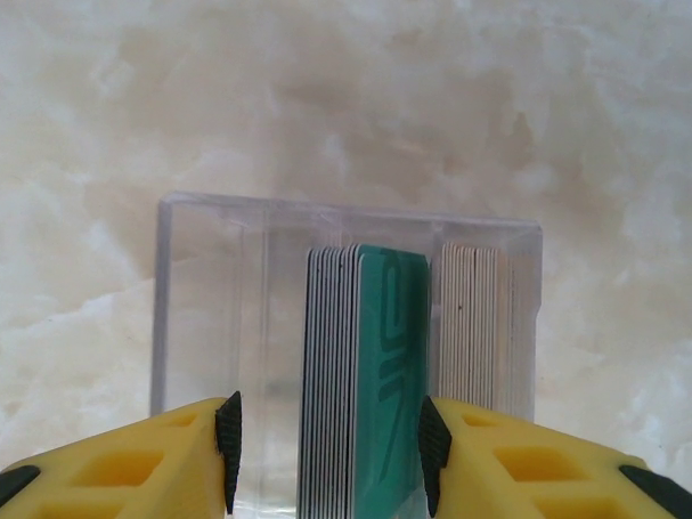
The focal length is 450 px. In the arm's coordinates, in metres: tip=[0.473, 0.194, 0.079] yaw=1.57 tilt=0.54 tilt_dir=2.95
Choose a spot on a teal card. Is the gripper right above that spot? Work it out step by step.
Teal card: at (393, 359)
Where the gripper would land: (327, 414)
Gap right in the image ≈ 0.019 m
Gap up in the image ≈ 0.009 m
Image right, in the arm's axes = (cos(yaw), sin(yaw)) = (cos(1.57), sin(1.57)) = (0.001, 1.000)
Image up, in the arm's axes = (-sin(yaw), cos(yaw)) = (-1.000, 0.001)
Move = gap right × image right + gap up × image up = 0.019 × (0.001, 1.000) + 0.009 × (-1.000, 0.001) = (-0.009, 0.019) m
Goal = tip + move = (0.473, 0.194) + (-0.009, 0.019) = (0.464, 0.213) m
Distance to move = √((-0.009)² + 0.019²) = 0.021 m
Lined up (within 0.02 m)? 0.021 ≥ 0.02, so no
